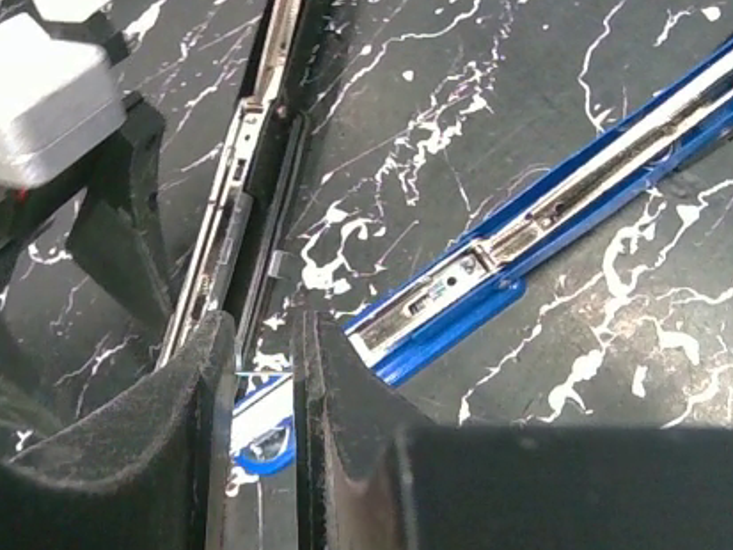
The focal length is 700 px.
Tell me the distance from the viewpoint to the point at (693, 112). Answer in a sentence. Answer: The point at (693, 112) lies at roughly 26.9 cm from the camera.
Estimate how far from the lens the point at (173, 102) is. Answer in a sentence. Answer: The point at (173, 102) has a depth from the camera of 37.4 cm.
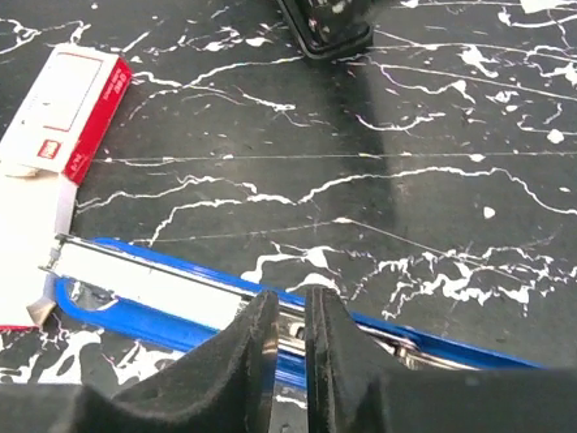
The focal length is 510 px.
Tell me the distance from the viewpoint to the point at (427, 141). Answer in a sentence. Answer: The point at (427, 141) lies at roughly 22.9 cm from the camera.
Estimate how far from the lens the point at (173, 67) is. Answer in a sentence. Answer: The point at (173, 67) has a depth from the camera of 27.2 cm.
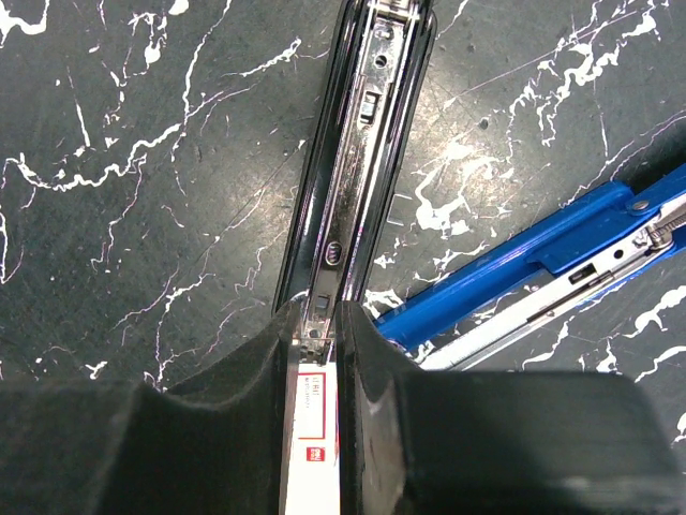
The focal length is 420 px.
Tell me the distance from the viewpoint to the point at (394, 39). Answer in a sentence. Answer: The point at (394, 39) lies at roughly 14.0 cm from the camera.
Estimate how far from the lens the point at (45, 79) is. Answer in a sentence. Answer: The point at (45, 79) has a depth from the camera of 17.4 cm.
